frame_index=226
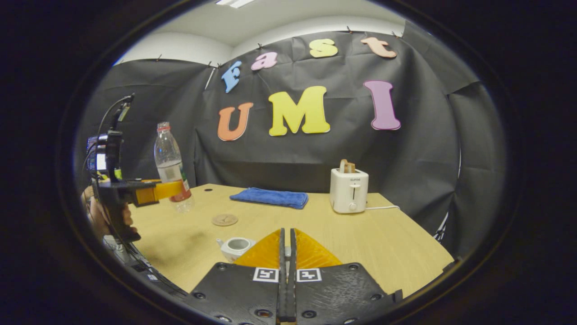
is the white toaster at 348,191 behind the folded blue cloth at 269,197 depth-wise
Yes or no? No
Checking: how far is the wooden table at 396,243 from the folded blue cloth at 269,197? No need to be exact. Looks like 546 mm.
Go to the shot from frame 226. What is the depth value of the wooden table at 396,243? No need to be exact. It's about 233 mm away.
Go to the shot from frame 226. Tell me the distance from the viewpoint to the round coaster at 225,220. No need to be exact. Estimated at 422 mm.
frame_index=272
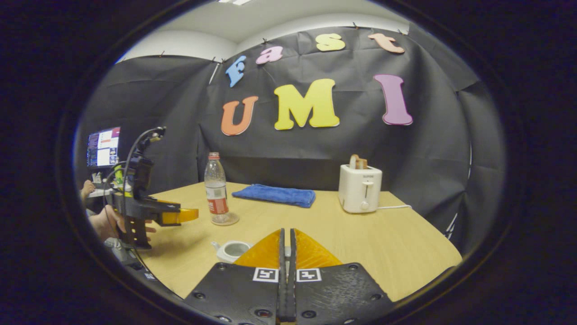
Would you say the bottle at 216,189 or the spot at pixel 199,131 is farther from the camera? The spot at pixel 199,131 is more distant.
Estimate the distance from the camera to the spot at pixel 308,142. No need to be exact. Looks like 702 mm.
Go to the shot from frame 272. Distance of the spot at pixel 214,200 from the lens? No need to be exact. I'd estimate 351 mm.
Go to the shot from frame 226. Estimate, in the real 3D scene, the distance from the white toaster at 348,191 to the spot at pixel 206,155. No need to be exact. That's roughly 1056 mm.
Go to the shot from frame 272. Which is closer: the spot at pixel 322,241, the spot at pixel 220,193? The closer one is the spot at pixel 322,241.
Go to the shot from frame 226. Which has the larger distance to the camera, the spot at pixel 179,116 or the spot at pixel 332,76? The farther one is the spot at pixel 179,116.
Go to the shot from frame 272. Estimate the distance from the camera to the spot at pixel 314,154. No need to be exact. I'd say 692 mm.
